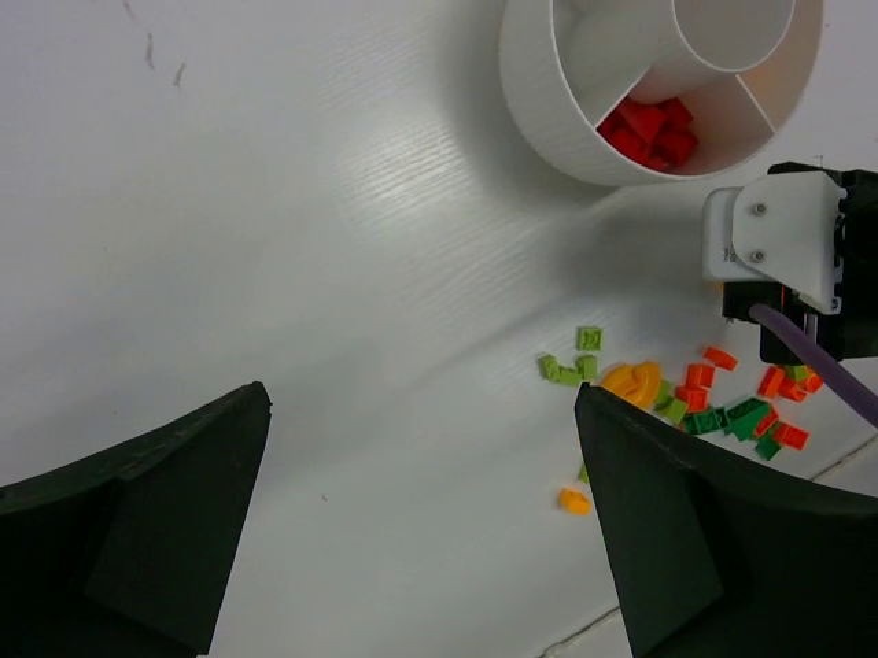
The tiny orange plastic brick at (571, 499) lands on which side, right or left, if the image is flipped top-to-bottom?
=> right
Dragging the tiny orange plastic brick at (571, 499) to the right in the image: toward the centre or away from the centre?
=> away from the centre
